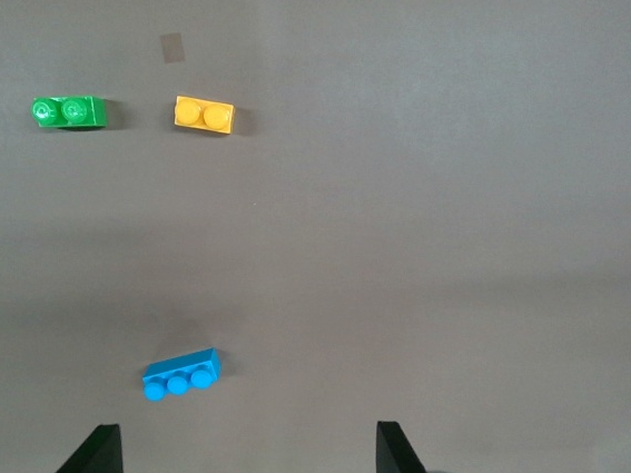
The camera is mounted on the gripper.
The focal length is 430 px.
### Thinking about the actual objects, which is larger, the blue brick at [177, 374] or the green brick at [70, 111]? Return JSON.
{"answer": "blue brick"}

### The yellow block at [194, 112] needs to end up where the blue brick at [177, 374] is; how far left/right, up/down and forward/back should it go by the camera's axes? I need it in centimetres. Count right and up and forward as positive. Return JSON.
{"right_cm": -3.8, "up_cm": -30.7, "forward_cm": 8.6}

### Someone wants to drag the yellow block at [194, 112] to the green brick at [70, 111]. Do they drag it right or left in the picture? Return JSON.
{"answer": "left"}

